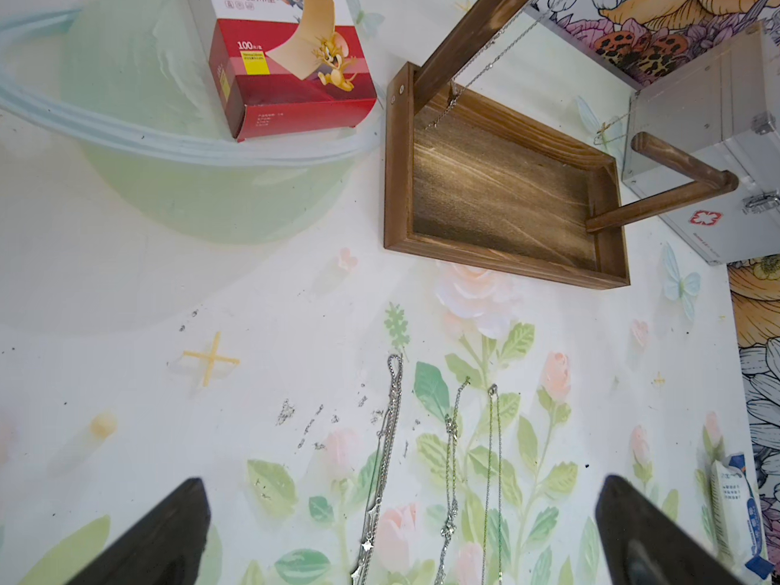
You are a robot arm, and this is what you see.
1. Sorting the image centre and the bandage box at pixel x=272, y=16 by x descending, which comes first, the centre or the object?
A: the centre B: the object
A
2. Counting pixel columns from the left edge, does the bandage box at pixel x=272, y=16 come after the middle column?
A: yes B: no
B
